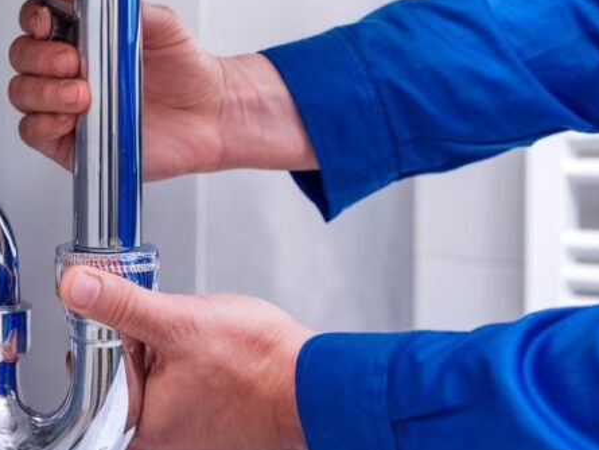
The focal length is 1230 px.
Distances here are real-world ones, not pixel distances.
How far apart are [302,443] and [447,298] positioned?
2.90 ft

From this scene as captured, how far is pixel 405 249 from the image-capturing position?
145 centimetres

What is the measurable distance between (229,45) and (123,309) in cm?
60

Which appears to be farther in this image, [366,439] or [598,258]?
[598,258]

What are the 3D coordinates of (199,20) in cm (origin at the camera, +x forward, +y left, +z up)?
(106, 9, 18)

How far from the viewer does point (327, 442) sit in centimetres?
56

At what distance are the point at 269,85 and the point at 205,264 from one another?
13.8 inches

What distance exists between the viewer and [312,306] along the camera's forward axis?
4.13ft

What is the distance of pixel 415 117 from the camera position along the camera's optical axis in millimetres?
795

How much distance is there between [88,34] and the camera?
1.81 ft

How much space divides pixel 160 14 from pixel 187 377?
22cm

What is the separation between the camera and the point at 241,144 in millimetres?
764

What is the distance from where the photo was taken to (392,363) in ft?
1.84

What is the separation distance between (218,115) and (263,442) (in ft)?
0.78

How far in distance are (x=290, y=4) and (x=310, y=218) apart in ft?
0.70

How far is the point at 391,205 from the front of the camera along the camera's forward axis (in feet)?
4.61

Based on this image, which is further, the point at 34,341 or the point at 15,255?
the point at 34,341

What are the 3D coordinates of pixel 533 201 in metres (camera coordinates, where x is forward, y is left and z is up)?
(1.32, -0.24, 0.03)

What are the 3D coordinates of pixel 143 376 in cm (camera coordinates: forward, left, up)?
(59, 7, -7)

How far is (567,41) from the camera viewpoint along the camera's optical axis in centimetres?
81

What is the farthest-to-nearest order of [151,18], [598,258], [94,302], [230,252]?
[598,258]
[230,252]
[151,18]
[94,302]

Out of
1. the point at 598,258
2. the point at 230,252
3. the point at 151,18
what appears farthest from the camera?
the point at 598,258

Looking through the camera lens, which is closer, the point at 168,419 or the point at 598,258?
the point at 168,419
